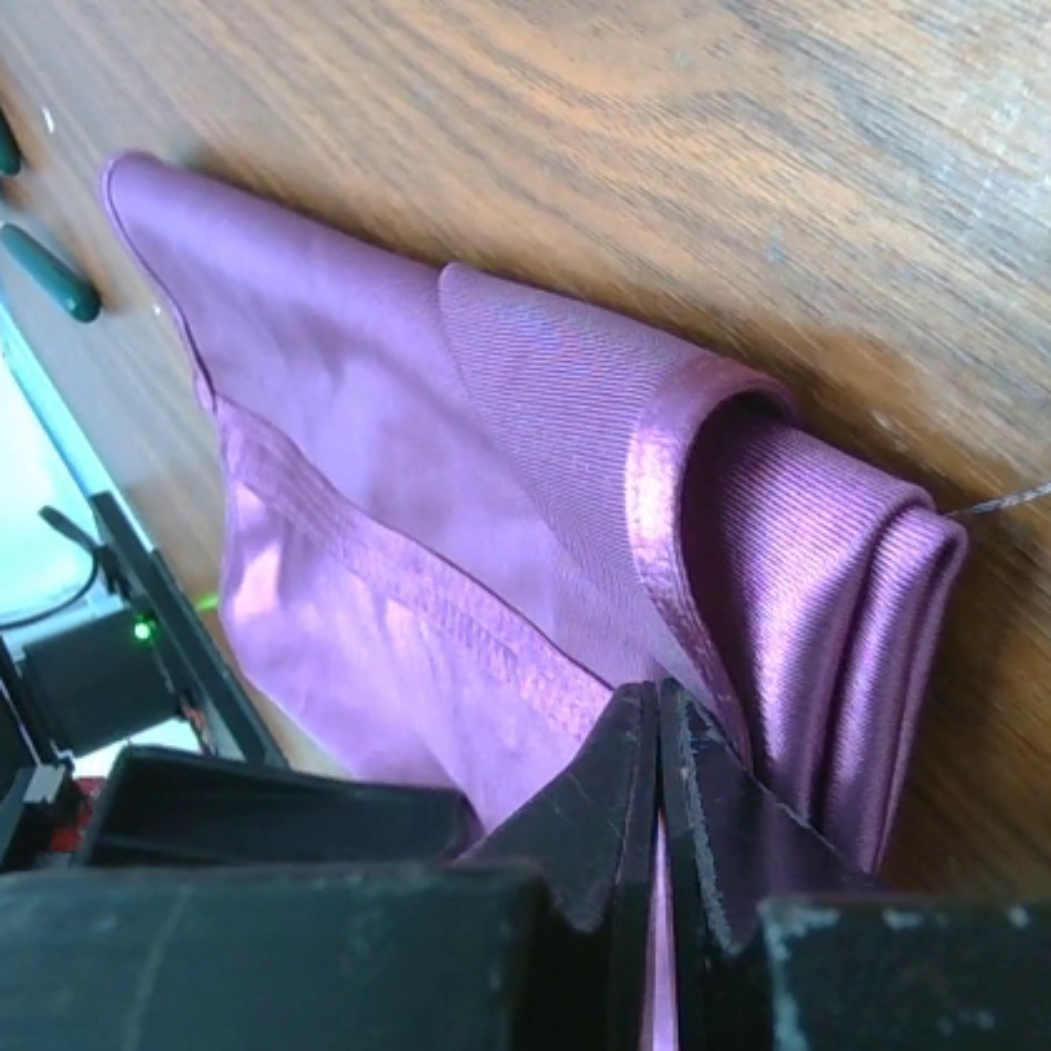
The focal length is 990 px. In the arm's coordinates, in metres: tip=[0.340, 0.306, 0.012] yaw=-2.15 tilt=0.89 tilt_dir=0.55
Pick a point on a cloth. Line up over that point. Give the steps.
Cloth: at (666, 514)
Where the gripper would land: (691, 689)
Offset right in the picture ~ 0.018 m (measured in the arm's xy plane; from this camera angle, the point appears left of the landing spot)
Offset up in the picture ~ 0.043 m
Picture right, in the arm's axes = (cos(yaw), sin(yaw)) = (cos(-2.15), sin(-2.15)) = (-0.547, -0.837)
Picture up, in the arm's axes = (-sin(yaw), cos(yaw)) = (0.837, -0.547)
Move = offset right * picture right + offset up * picture up = 0.018 * (-0.547, -0.837) + 0.043 * (0.837, -0.547) = (0.026, -0.039) m
Target = tip + move = (0.340, 0.306) + (0.026, -0.039) = (0.366, 0.267) m
Length of the move = sqrt(0.026**2 + (-0.039)**2) = 0.047 m
Already lined up (within 0.02 m)? 0.047 >= 0.02, so no
